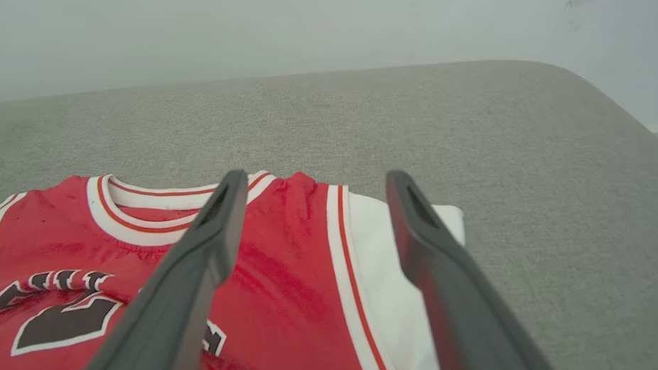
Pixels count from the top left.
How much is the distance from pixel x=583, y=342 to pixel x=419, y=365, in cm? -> 9.5
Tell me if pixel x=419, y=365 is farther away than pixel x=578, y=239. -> No
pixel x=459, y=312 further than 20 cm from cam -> No
